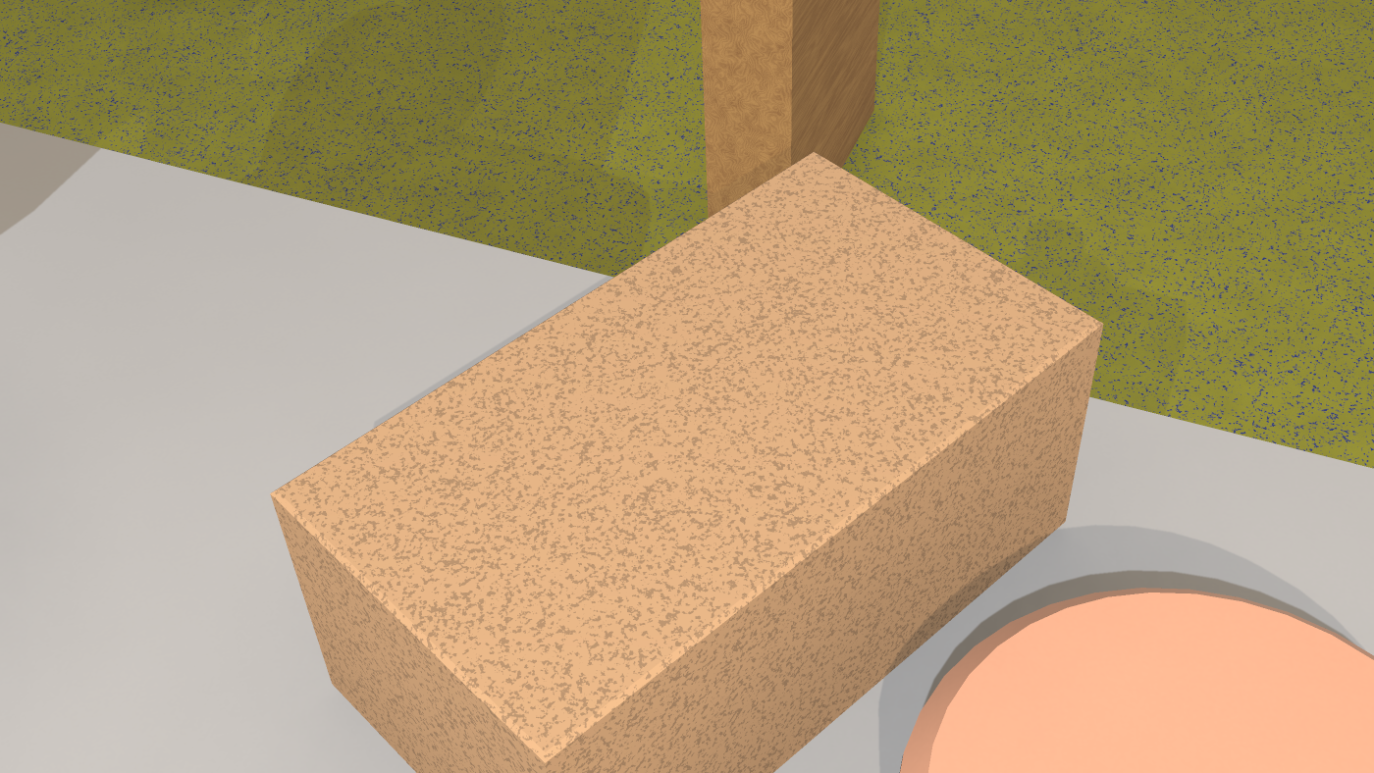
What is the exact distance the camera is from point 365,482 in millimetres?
254

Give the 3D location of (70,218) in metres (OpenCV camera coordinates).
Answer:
(-0.141, -0.039, 0.384)

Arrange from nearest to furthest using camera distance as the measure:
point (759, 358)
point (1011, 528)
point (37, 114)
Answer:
point (759, 358) → point (1011, 528) → point (37, 114)

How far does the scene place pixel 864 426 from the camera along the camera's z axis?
0.846ft

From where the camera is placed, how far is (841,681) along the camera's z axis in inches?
10.78

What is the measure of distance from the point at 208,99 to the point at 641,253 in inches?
22.59

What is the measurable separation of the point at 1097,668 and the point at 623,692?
0.07 meters

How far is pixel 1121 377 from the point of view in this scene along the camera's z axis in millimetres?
1534

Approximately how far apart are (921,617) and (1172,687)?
52mm

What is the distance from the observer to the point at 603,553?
24.2cm

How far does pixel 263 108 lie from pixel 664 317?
1697 millimetres

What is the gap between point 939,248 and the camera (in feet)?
0.94

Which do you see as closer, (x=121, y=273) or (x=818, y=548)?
(x=818, y=548)

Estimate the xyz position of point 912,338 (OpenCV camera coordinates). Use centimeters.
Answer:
(3.6, -0.8, 27.1)

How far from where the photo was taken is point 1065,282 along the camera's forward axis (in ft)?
5.34

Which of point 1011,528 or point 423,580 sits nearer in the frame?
point 423,580

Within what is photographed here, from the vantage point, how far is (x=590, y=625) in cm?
23.3

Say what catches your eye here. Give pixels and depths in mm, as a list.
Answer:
- box (698, 494): 249 mm
